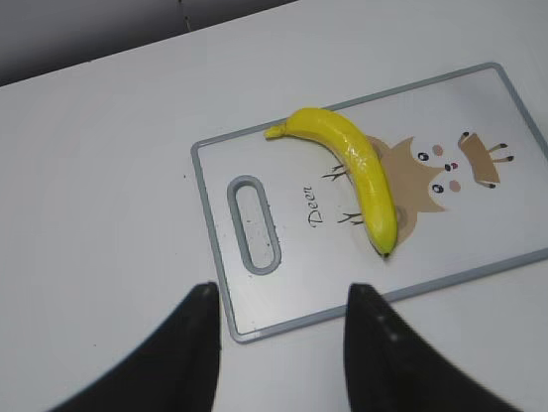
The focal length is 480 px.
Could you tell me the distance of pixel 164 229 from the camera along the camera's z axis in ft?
1.686

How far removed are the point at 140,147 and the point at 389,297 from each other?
0.316 m

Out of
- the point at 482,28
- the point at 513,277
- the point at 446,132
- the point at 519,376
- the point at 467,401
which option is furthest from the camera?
the point at 482,28

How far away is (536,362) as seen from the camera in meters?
0.436

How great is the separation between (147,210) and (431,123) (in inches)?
12.58

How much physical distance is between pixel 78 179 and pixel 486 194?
43.4 cm

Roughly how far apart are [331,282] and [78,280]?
257 millimetres

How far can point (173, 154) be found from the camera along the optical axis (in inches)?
21.46

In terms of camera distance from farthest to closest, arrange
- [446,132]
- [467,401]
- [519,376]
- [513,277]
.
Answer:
[446,132] > [513,277] > [519,376] > [467,401]

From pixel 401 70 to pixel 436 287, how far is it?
0.816ft

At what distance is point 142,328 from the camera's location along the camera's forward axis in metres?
0.479

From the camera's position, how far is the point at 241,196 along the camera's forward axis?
1.700ft

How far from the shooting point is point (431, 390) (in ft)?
0.245

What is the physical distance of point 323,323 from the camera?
18.29 inches

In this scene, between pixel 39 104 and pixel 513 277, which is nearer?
pixel 513 277

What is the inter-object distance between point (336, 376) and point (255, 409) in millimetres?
78

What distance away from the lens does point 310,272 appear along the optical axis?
1.570 ft

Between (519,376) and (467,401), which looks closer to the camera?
(467,401)

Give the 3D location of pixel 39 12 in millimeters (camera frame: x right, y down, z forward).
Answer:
(-270, -222, 558)

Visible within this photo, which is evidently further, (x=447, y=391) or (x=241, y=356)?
(x=241, y=356)

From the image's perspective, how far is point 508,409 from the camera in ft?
0.232

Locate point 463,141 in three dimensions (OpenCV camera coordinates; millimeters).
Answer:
(198, -68, 510)

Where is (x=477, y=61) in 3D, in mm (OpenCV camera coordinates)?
(230, -164, 550)
